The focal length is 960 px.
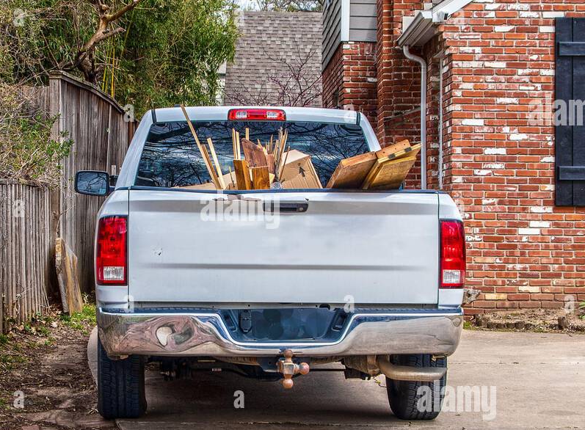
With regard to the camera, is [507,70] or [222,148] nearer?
[222,148]

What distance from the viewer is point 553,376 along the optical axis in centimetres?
807

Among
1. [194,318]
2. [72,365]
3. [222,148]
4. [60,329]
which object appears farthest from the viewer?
[60,329]

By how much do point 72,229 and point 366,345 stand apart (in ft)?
25.8

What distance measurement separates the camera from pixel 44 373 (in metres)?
8.03

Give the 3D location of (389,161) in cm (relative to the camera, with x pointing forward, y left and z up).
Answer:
(536, -54, 29)

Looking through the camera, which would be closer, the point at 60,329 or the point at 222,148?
the point at 222,148

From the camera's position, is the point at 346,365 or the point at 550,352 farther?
the point at 550,352

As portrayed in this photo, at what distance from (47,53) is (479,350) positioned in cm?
825

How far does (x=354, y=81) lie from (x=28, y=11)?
17.9ft

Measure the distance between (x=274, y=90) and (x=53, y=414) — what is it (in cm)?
2293

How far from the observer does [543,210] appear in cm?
1140

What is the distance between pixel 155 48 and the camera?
19.2 metres

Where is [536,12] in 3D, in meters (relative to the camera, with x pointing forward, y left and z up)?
(11.56, -2.88, 2.39)

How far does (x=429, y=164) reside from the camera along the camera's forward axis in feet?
41.5

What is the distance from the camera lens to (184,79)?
21406 mm

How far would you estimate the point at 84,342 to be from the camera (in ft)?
33.2

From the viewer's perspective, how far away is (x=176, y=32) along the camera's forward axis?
19.8 m

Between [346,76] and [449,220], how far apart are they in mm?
9862

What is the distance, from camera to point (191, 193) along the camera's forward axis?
534cm

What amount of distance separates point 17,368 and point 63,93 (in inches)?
195

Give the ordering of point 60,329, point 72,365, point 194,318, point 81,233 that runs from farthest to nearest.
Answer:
point 81,233 > point 60,329 > point 72,365 > point 194,318

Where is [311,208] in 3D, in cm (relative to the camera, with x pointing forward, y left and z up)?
(542, -11, 3)
